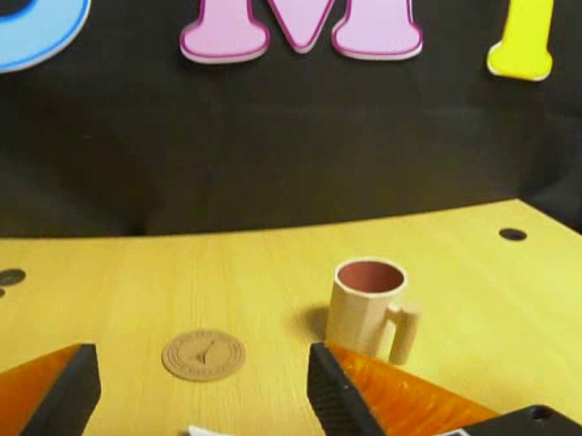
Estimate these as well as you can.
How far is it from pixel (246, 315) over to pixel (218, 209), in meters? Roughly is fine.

Best guess: 0.23 m.

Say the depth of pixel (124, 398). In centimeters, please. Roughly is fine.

The camera is 35 cm from pixel (124, 398).

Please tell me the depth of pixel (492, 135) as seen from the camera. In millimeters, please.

It's roughly 695 mm from the lens.

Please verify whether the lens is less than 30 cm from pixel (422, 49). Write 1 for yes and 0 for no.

0

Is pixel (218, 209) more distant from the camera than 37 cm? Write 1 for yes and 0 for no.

1

